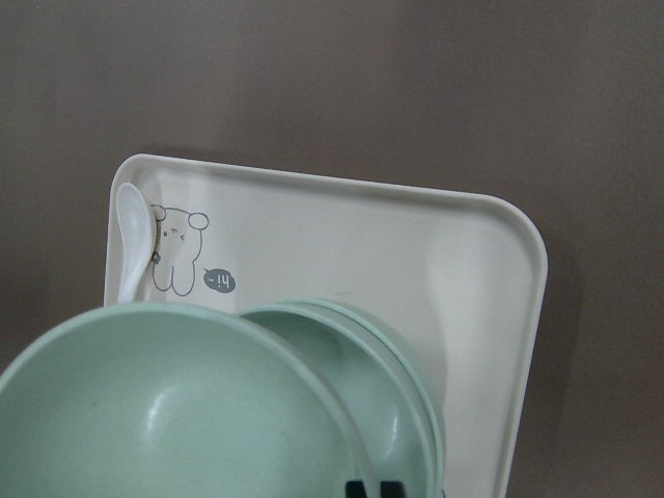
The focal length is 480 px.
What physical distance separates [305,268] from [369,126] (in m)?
0.093

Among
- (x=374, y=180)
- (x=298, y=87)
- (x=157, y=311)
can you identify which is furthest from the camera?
(x=298, y=87)

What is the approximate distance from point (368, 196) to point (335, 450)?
13.8 cm

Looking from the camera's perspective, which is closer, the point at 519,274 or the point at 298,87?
the point at 519,274

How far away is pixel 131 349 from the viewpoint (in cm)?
20.1

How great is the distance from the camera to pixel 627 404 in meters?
0.218

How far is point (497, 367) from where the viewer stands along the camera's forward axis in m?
0.244

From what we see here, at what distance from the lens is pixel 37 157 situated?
425 mm

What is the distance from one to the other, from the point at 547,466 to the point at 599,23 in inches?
8.30

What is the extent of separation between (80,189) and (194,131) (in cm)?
13.5

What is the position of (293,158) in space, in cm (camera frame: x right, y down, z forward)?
(-2.5, -5.5, 29.7)

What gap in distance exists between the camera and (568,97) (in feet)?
0.730

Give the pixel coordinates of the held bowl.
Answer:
(156, 416)

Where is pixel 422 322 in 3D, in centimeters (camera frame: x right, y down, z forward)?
(4.9, 4.1, 26.2)

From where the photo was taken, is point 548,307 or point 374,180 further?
point 374,180

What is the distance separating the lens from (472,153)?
0.245 m

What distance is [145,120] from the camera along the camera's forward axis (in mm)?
357

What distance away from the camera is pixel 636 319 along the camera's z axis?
0.704 feet
